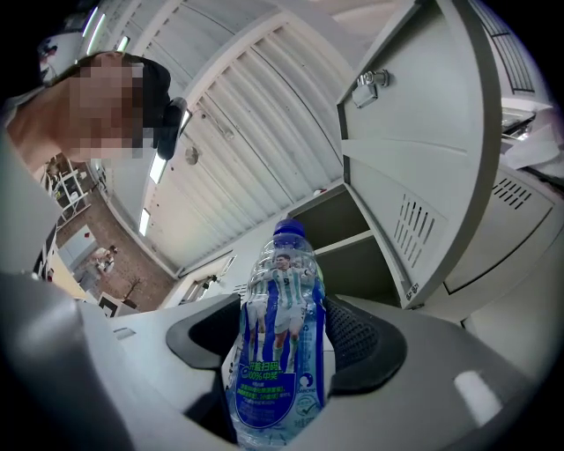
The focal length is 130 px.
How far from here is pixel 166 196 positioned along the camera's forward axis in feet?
6.699

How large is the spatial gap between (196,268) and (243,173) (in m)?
2.863

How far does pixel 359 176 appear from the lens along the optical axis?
0.296m

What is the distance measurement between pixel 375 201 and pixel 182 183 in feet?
8.144

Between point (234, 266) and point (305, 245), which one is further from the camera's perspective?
point (234, 266)

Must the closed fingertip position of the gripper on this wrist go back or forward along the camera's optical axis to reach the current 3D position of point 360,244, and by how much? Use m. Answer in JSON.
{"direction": "forward", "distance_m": 0.176}

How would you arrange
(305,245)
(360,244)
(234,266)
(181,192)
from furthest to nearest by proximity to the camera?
(181,192) → (234,266) → (360,244) → (305,245)

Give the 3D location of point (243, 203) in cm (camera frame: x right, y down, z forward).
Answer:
(-54.0, -35.0, 182.7)

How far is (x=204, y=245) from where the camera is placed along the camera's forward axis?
8.697 feet

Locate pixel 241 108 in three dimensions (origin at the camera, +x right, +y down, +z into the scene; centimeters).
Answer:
(-43.6, -127.5, 111.1)

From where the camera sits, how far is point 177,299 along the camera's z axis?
277.9 cm

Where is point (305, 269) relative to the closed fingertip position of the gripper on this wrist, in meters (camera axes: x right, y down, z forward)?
(0.024, -0.023, -0.013)

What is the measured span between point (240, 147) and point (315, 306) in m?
1.702

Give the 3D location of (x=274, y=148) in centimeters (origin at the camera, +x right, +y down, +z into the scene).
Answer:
(-8.0, -86.6, 132.4)

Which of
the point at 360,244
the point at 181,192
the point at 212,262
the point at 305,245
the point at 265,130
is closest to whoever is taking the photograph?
the point at 305,245

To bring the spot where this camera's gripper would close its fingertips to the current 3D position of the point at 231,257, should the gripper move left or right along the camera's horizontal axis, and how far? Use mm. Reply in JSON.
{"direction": "left", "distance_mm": 216}

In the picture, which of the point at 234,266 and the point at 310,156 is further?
the point at 310,156

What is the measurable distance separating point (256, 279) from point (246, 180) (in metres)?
1.704

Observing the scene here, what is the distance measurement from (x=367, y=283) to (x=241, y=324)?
0.412 metres

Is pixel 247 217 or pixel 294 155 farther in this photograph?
pixel 247 217

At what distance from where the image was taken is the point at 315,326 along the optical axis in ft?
0.239

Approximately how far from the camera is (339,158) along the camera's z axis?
4.113ft

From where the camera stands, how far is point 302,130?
1170 mm

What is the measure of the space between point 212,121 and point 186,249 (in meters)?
2.980

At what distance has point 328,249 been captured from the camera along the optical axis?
1.046 ft

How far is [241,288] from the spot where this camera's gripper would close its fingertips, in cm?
25.7

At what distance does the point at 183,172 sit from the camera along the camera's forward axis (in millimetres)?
1688
